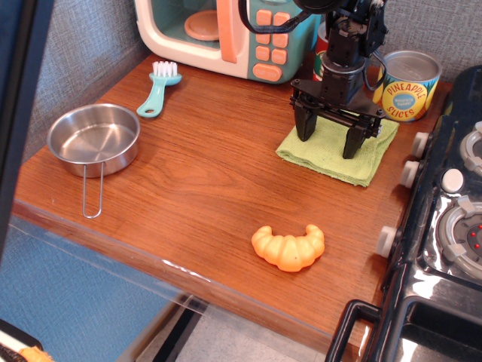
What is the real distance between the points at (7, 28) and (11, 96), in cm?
2.2
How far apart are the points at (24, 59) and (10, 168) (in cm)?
3.8
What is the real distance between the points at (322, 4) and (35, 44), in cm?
22.8
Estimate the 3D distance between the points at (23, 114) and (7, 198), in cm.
3.1
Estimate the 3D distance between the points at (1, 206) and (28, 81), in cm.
4.6
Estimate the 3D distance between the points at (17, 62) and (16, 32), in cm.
1.0
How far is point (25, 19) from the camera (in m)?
0.147
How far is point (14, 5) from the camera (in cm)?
14.2
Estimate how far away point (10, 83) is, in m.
0.150
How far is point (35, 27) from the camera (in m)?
0.151
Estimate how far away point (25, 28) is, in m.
0.148
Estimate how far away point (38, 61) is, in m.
0.156
